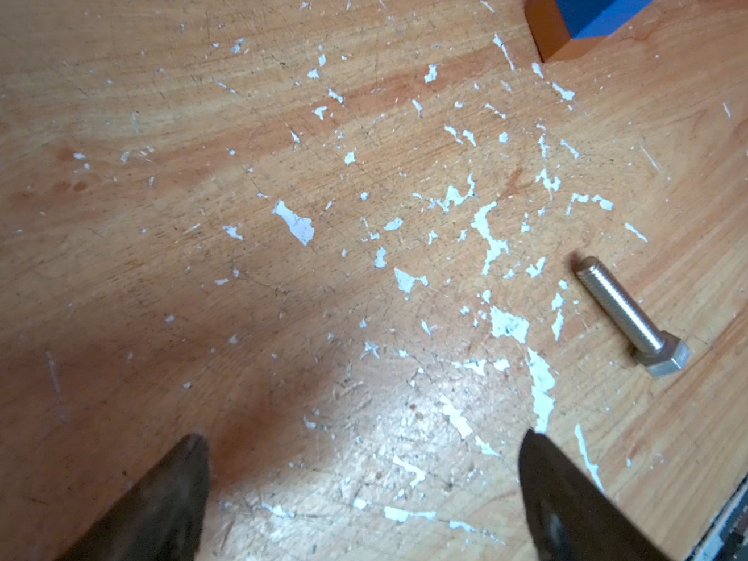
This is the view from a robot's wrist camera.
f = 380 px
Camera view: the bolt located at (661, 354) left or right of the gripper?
right
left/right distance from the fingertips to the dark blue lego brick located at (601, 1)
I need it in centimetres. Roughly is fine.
right 12 cm
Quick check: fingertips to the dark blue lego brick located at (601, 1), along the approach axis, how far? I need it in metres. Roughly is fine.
0.16 m
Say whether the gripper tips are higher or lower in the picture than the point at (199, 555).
higher
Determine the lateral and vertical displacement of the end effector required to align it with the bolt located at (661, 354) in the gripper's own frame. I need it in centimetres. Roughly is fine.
right 15 cm, down 5 cm
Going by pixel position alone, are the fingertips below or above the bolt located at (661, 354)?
below
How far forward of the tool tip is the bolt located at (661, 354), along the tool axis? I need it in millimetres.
86 mm
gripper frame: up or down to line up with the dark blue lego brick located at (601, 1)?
up
